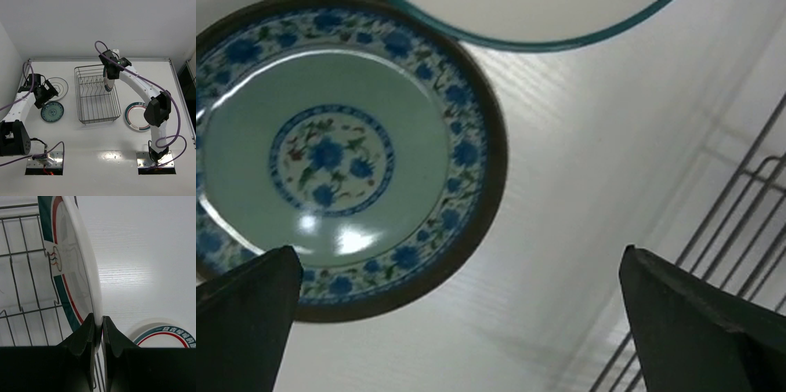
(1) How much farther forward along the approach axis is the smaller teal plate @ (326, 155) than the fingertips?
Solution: ~0.084 m
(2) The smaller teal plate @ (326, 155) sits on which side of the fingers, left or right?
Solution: left
